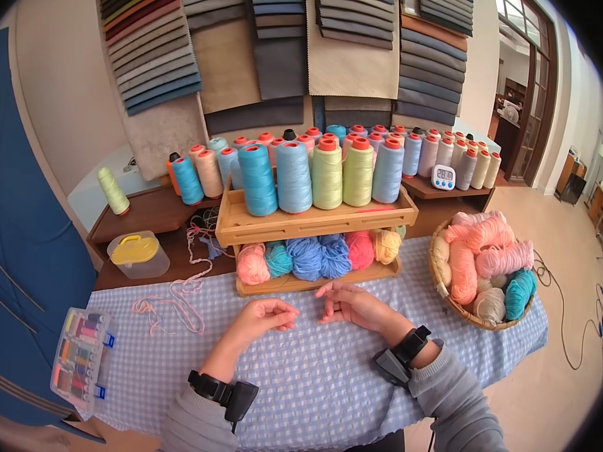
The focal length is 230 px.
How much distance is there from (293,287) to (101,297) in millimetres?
484

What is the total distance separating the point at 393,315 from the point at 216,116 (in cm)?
55.1

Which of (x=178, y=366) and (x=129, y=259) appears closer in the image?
(x=178, y=366)

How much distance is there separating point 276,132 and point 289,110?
0.212 ft

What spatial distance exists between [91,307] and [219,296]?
370 mm

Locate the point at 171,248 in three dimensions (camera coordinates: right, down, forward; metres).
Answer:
(-0.327, 0.056, 0.518)

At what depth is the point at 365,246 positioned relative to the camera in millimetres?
410

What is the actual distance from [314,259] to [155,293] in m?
0.348

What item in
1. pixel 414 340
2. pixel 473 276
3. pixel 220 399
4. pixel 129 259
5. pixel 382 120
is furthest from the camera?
pixel 382 120

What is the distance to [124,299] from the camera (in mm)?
399

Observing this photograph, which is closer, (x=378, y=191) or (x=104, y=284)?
(x=378, y=191)

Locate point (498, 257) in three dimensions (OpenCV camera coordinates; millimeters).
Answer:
(386, 55, 324)

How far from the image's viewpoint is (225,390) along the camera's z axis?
0.262 meters

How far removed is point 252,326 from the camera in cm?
32.1

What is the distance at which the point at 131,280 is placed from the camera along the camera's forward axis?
437 millimetres

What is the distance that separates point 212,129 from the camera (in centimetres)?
51.0

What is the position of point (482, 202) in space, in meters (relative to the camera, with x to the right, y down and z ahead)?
(0.573, -0.079, 0.561)

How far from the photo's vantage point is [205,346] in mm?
348

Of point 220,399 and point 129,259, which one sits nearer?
point 220,399

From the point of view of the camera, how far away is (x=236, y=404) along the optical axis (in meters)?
0.248

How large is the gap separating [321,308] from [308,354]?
0.091 m

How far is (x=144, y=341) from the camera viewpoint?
33.8cm

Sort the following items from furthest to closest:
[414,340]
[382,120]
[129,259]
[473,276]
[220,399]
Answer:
[382,120], [129,259], [473,276], [414,340], [220,399]
